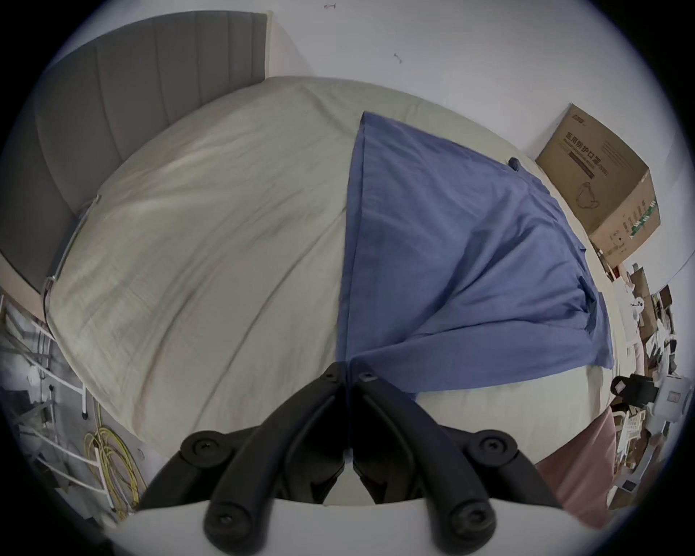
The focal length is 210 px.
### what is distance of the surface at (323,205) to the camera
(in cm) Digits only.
19.1

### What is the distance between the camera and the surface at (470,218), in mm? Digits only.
233

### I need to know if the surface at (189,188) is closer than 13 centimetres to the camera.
No.

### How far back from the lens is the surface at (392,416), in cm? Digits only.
6.2

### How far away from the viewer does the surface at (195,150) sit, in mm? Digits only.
219

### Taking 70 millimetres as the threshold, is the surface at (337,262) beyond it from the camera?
Yes.

